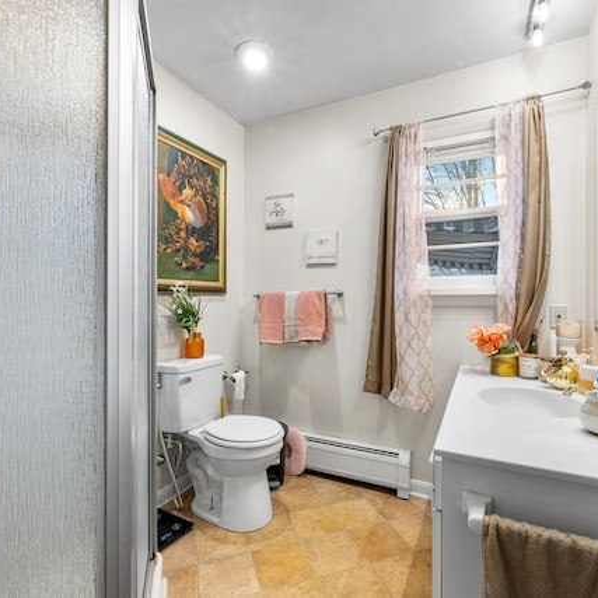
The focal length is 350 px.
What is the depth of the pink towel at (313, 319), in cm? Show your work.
Edges: (313, 290), (313, 341)
True size ≈ 32.3 cm
Apparent size = 341 - 290 = 51 px
Depth = focal length · true size / apparent size = 350 · 32.3 / 51 = 221.7 cm
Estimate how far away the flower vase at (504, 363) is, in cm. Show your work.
Edges: (489, 365), (519, 365)
True size ≈ 13.5 cm
Apparent size = 519 - 489 = 30 px
Depth = focal length · true size / apparent size = 350 · 13.5 / 30 = 157.5 cm
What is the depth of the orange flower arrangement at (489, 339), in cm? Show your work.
Edges: (467, 337), (510, 332)
True size ≈ 19.9 cm
Apparent size = √((510 - 467)² + (337 - 332)²) = 43 px
Depth = focal length · true size / apparent size = 350 · 19.9 / 43 = 162.0 cm
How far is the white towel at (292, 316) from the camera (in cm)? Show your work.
Edges: (291, 291), (290, 342)
True size ≈ 32.8 cm
Apparent size = √((291 - 290)² + (342 - 291)²) = 51 px
Depth = focal length · true size / apparent size = 350 · 32.8 / 51 = 225.1 cm
